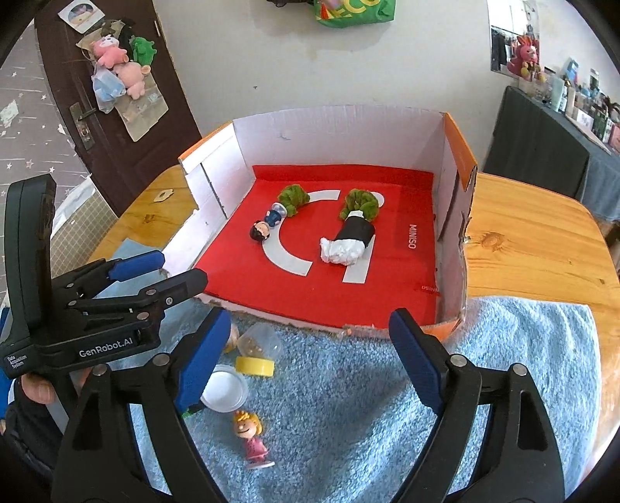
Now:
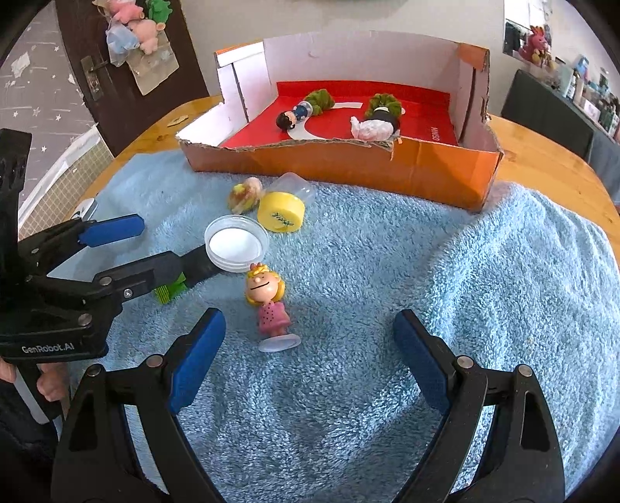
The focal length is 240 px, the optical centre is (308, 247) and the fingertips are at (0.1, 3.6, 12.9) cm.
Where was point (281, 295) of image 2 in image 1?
[259, 432]
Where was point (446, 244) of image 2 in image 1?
[392, 398]
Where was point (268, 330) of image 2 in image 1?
[252, 458]
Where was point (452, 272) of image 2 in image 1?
[390, 424]
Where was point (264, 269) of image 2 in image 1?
[245, 416]
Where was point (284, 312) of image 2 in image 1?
[262, 445]
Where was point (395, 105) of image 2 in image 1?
[371, 206]
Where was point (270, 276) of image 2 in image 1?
[250, 422]
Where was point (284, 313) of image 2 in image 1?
[262, 446]
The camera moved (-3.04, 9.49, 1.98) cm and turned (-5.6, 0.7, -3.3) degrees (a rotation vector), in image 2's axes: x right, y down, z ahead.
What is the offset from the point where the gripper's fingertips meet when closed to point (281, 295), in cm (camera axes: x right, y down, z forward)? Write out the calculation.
Same point in image 1: (259, 432)
Lens distortion: too large to triangulate
Estimated depth ~ 12.6 cm
Right of the camera = (x - centre x) * depth / focal length = (281 - 308) * 12.6 / 240 = -1.4 cm
Down from the camera = (y - centre y) * depth / focal length = (295 - 247) * 12.6 / 240 = 2.5 cm
Offset = (right, down, depth) - fingertips = (-1.4, 2.5, 12.6) - (0.1, 3.6, 12.9) = (-1.5, -1.1, -0.3) cm
Between the fingers? maybe
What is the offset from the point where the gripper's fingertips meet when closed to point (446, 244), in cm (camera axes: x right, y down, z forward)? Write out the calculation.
Same point in image 1: (392, 398)
Lens distortion: too large to triangulate
Estimated depth ~ 12.5 cm
Right of the camera ~ 8.2 cm
Down from the camera ~ -0.1 cm
Offset = (right, down, depth) - fingertips = (8.2, -0.1, 12.5) - (0.1, 3.6, 12.9) = (8.1, -3.7, -0.4) cm
Between the fingers? no
